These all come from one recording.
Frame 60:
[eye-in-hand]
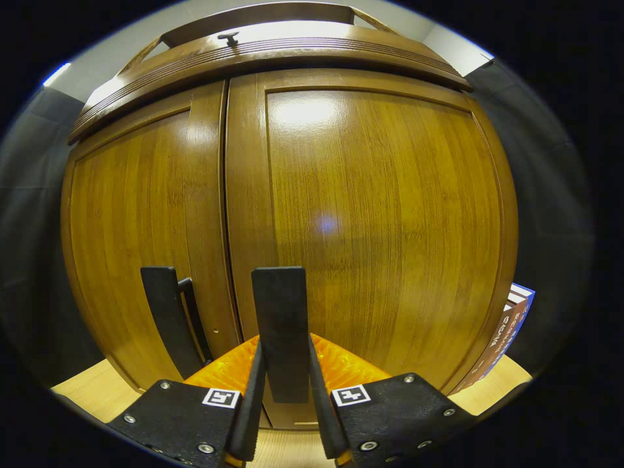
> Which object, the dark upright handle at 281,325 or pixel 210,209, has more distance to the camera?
pixel 210,209
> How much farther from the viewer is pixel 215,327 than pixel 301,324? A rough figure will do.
34 mm
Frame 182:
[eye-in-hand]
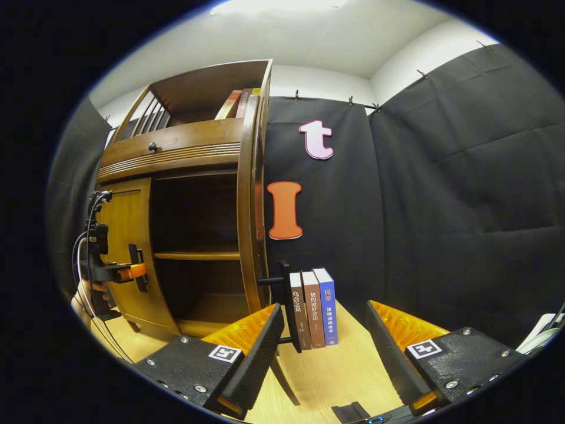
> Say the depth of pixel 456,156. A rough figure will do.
503 mm
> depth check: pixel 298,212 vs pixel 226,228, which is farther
pixel 298,212
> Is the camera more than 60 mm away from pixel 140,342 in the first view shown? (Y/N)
Y
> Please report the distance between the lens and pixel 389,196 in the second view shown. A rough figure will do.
964 mm
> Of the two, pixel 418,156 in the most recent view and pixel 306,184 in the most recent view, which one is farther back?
pixel 306,184 in the most recent view
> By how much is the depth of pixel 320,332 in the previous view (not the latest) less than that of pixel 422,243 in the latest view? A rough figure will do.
530 mm
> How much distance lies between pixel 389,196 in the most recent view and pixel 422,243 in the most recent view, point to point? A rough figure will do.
385 mm
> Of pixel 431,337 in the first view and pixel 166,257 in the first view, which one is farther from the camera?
pixel 431,337 in the first view
